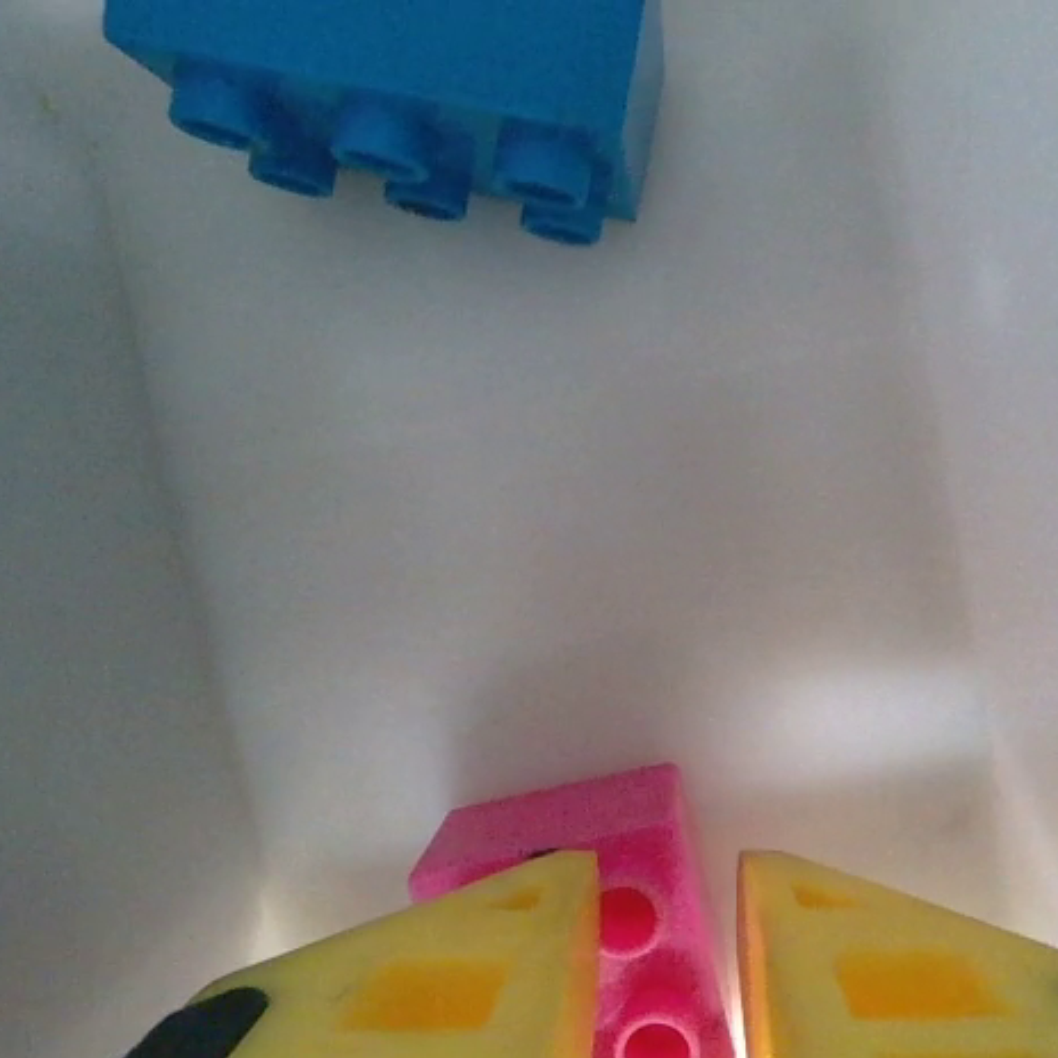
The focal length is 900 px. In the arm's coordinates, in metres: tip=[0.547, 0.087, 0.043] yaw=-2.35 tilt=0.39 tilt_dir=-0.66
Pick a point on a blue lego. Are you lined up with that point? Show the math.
Blue lego: at (391, 92)
Spot straight below the gripper: (670, 895)
Gap right in the picture ≈ -0.024 m
Gap up in the picture ≈ 0.077 m
Picture right, in the arm's axes = (cos(yaw), sin(yaw)) = (cos(-2.35), sin(-2.35)) = (-0.703, -0.711)
Picture up, in the arm's axes = (-sin(yaw), cos(yaw)) = (0.711, -0.703)
Move = gap right × picture right + gap up × picture up = -0.024 × (-0.703, -0.711) + 0.077 × (0.711, -0.703) = (0.072, -0.037) m
Goal = tip + move = (0.547, 0.087) + (0.072, -0.037) = (0.619, 0.050) m
Distance to move = √(0.072² + (-0.037)²) = 0.081 m
Lined up (within 0.02 m)? 0.081 ≥ 0.02, so no
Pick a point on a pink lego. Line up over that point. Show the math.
Pink lego: at (653, 913)
Spot straight below the gripper: (670, 895)
Gap right in the picture ≈ -0.002 m
Gap up in the picture ≈ -0.002 m
Picture right, in the arm's axes = (cos(yaw), sin(yaw)) = (cos(-2.35), sin(-2.35)) = (-0.703, -0.711)
Picture up, in the arm's axes = (-sin(yaw), cos(yaw)) = (0.711, -0.703)
Move = gap right × picture right + gap up × picture up = -0.002 × (-0.703, -0.711) + (-0.002) × (0.711, -0.703) = (0.000, 0.003) m
Goal = tip + move = (0.547, 0.087) + (0.000, 0.003) = (0.547, 0.090) m
Distance to move = √(0.000² + 0.003²) = 0.003 m
Lined up before moving (within 0.02 m)? 0.003 < 0.02, so yes
